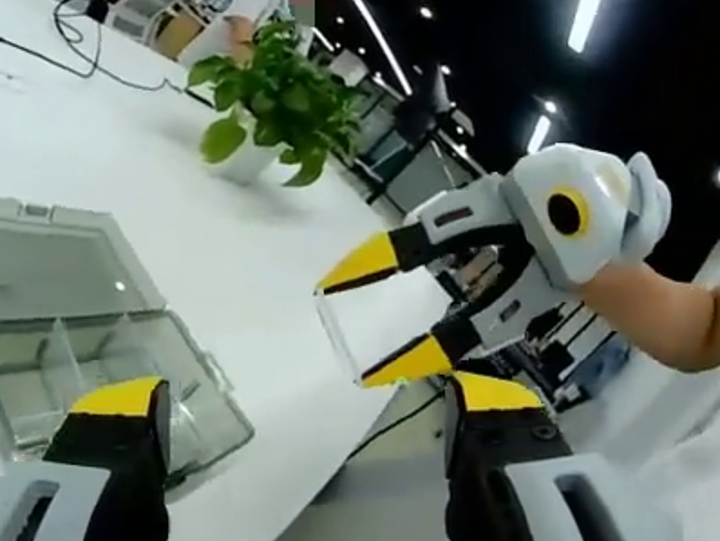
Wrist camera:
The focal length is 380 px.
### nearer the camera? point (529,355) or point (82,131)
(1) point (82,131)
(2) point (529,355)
1

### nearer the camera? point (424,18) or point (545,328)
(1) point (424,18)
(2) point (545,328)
2

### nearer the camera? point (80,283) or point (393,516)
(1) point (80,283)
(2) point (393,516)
1

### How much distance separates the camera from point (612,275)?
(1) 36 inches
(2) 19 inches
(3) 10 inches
3

